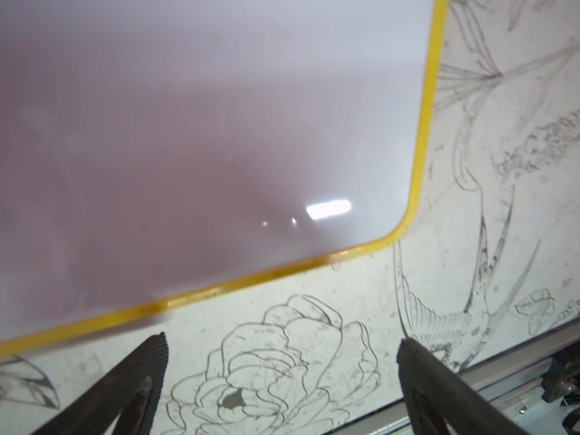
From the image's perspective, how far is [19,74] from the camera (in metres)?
0.063

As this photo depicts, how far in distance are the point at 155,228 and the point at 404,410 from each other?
0.770 feet

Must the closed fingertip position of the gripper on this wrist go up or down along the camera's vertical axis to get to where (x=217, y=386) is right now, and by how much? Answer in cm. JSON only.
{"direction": "down", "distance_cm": 3.6}

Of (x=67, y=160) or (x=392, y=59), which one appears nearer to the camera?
(x=67, y=160)

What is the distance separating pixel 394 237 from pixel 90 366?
151 mm

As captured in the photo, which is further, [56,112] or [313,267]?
[313,267]

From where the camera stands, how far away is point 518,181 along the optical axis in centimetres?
14.4

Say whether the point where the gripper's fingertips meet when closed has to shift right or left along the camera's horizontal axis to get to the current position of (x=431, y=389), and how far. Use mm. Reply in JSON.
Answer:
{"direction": "right", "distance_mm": 47}

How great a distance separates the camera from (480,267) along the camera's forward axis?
165 millimetres

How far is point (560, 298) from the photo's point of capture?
0.221 meters

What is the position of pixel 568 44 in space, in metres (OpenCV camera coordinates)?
(0.131, -0.076, 0.118)

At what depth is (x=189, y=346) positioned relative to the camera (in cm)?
11.5

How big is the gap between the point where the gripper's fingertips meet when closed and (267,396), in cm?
7.3

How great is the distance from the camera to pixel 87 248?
8.5cm

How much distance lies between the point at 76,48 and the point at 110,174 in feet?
0.109

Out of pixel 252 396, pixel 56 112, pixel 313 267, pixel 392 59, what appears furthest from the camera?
pixel 252 396

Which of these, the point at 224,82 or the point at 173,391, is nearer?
the point at 224,82

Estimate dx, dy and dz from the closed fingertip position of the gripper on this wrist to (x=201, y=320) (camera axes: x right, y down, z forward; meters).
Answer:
(-0.038, -0.004, 0.016)

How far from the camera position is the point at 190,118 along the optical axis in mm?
80

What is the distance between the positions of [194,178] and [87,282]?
0.054m

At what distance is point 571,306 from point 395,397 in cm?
18.8

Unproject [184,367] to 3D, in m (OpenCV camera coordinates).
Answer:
(-0.052, 0.069, 0.119)

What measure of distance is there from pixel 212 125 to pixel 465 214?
0.463 feet

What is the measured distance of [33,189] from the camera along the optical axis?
0.240 ft

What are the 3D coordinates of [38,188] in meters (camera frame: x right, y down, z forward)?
(-0.078, -0.009, 0.073)

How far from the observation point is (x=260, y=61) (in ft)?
0.261

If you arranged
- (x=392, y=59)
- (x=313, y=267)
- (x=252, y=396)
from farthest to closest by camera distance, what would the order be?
(x=252, y=396), (x=313, y=267), (x=392, y=59)
